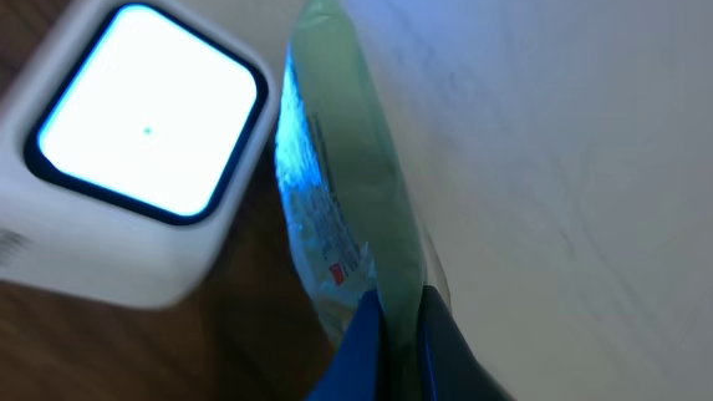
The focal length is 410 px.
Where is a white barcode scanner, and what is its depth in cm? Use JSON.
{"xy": [139, 107], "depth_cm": 15.9}
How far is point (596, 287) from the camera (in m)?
0.26
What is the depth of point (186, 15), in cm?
17.2
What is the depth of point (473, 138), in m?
0.23
